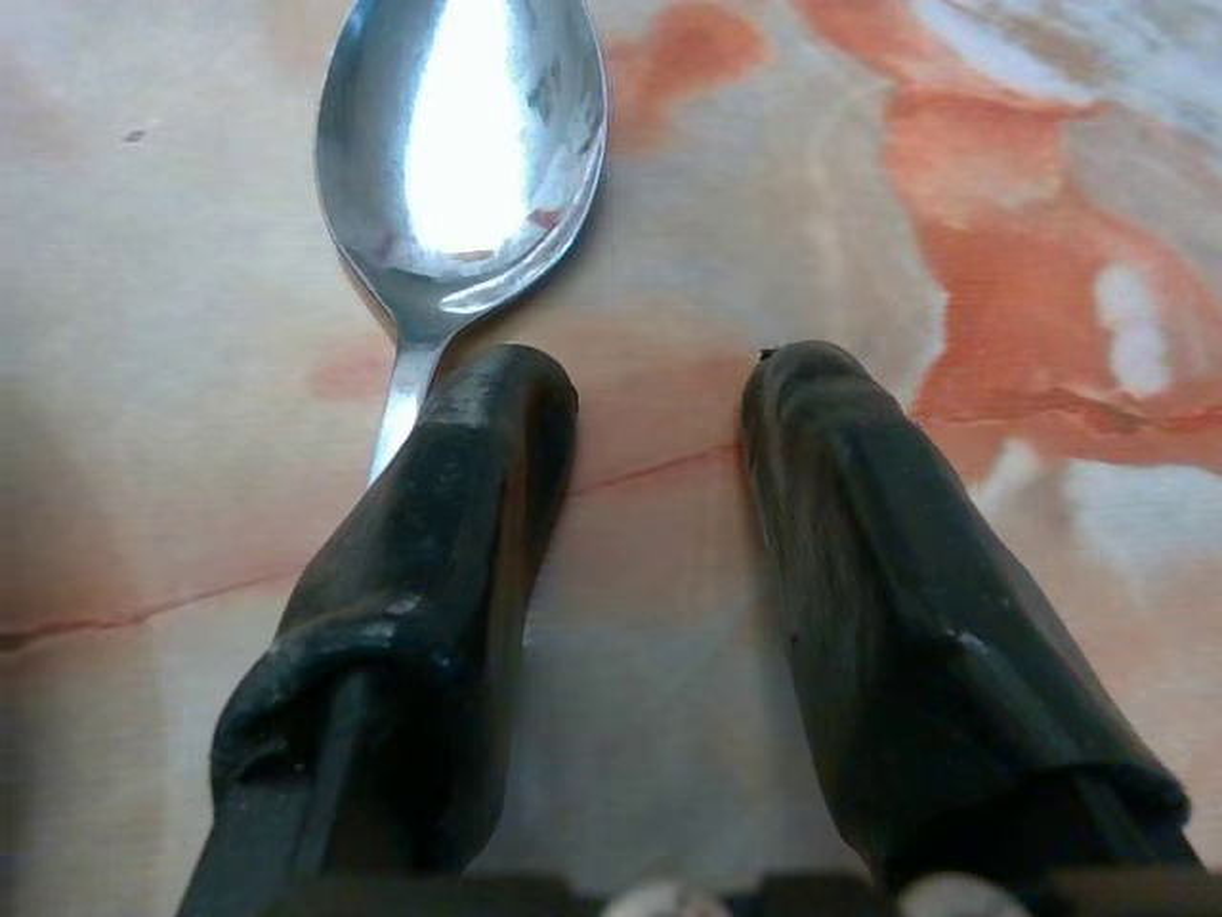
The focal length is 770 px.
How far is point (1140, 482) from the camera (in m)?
0.115
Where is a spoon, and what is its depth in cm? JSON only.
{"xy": [461, 161], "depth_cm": 11.9}
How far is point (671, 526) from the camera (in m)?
0.101
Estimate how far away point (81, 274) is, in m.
0.107
